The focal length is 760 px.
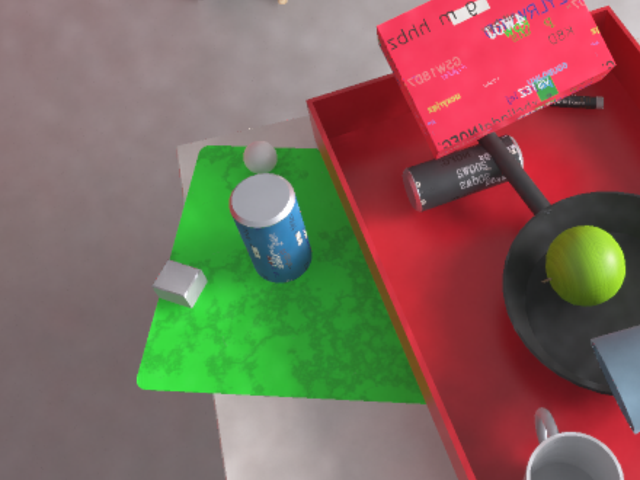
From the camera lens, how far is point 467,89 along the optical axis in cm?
80.5

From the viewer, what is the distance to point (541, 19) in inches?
31.50

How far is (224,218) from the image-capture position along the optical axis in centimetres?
92.2

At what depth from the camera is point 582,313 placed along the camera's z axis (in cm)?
78.3

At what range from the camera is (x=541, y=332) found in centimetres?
77.9

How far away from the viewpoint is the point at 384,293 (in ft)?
2.586

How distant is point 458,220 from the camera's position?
0.872 metres

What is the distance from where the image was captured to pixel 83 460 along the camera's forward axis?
65.46 inches

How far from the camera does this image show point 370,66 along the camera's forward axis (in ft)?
7.054
